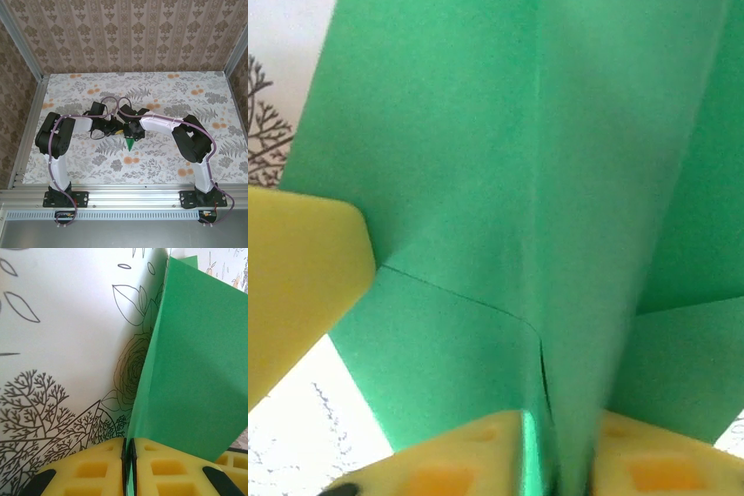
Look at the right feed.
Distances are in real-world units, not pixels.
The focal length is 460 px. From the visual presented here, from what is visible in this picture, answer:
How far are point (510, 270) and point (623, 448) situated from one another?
0.124 feet

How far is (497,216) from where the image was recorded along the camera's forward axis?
0.290ft

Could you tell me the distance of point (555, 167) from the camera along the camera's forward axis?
8.2 centimetres

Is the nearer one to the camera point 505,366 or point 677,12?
point 677,12

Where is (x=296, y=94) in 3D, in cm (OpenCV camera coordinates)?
(-4.1, -3.1, 9.9)

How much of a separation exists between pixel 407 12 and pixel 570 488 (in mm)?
86

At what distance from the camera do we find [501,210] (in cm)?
8.8

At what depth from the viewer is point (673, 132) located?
76 mm

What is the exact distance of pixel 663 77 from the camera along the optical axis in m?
0.075

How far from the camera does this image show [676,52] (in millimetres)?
73

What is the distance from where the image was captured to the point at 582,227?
0.269 feet

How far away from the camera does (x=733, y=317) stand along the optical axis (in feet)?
0.263

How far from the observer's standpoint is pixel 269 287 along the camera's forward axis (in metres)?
0.064

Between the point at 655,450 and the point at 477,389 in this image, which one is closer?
the point at 655,450

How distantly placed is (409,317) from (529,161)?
4.0 cm

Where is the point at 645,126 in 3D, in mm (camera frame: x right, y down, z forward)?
(26, -21, 77)

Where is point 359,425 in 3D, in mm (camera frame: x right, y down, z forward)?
(-34, 44, 116)

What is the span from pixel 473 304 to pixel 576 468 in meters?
0.036

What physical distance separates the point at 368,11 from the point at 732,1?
0.208 ft

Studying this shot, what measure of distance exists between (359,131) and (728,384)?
0.086 m

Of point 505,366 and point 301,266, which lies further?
point 505,366
